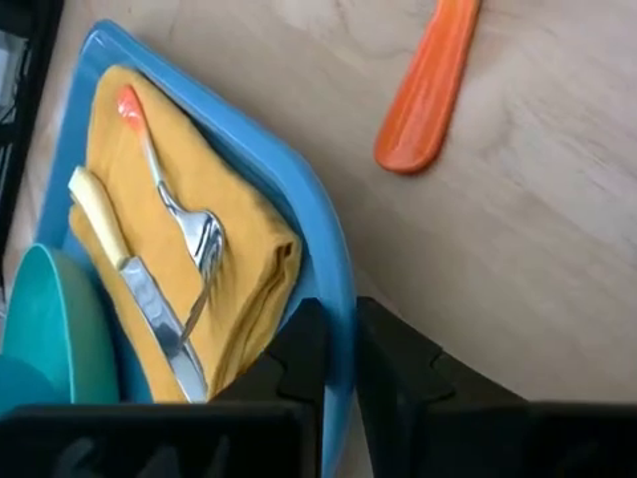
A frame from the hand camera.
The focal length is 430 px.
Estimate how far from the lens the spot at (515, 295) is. 0.103 meters.
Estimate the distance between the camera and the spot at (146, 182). 0.190 meters.
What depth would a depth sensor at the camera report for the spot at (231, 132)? 0.143 meters.
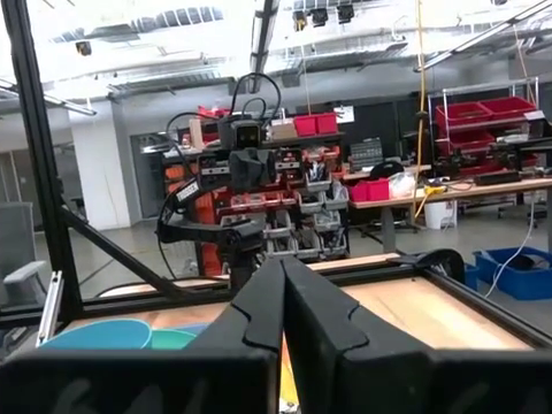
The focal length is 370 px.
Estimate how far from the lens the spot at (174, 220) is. 0.885 meters.
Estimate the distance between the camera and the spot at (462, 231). 4.055 meters.
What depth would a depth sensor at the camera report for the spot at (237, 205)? 2.351 meters.
